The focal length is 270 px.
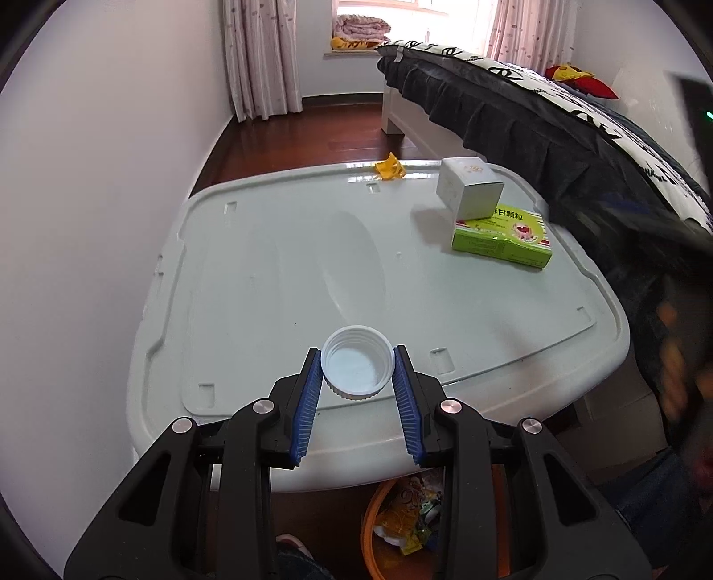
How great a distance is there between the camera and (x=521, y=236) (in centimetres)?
31.1

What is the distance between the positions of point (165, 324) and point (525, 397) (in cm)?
38.8

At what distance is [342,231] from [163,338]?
256 millimetres

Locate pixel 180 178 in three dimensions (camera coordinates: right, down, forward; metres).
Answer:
(-0.654, -0.410, 0.791)

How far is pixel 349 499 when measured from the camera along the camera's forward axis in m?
0.428

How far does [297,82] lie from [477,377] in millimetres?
1970

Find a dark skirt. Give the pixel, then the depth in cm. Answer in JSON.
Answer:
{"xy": [557, 134], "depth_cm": 35.7}

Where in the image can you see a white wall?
[89,179]

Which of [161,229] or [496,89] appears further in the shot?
[161,229]

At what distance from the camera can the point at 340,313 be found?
276 mm

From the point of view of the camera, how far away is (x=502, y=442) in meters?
0.064

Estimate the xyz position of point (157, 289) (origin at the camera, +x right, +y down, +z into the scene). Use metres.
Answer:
(-0.254, -0.001, 0.279)

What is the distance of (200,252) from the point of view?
32.4 centimetres

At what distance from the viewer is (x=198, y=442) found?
0.197 feet

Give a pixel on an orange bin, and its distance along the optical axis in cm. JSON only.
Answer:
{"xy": [401, 522], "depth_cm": 27.9}

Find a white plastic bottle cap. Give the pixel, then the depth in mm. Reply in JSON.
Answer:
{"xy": [358, 364], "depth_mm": 114}

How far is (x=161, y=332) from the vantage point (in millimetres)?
245

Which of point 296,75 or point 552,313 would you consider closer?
point 552,313

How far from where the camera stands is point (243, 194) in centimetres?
39.9

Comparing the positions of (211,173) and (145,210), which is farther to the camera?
(211,173)

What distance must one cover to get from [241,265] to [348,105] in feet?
6.574

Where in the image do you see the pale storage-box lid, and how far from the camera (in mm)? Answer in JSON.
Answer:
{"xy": [268, 268], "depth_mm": 310}

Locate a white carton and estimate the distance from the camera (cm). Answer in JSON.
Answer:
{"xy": [470, 188], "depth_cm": 28.3}
